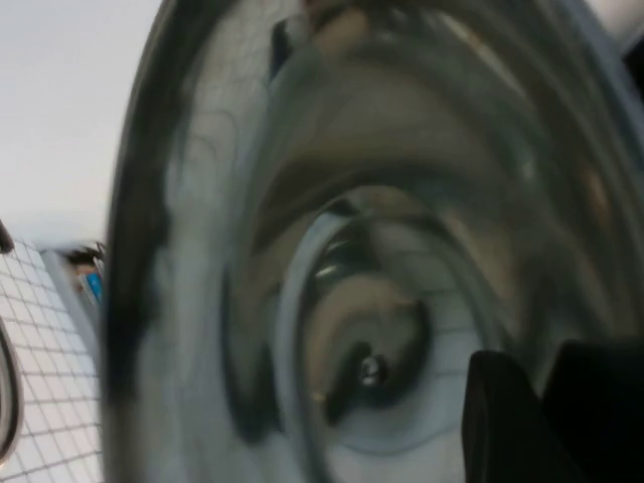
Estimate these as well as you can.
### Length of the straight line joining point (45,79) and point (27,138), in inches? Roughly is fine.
5 inches.

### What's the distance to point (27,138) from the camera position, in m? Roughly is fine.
0.75 meters.

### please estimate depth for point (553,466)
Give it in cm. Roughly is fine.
7 centimeters.

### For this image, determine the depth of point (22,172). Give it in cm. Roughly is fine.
82 centimeters.

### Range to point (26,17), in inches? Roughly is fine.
22 inches.

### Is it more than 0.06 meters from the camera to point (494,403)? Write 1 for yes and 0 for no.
1

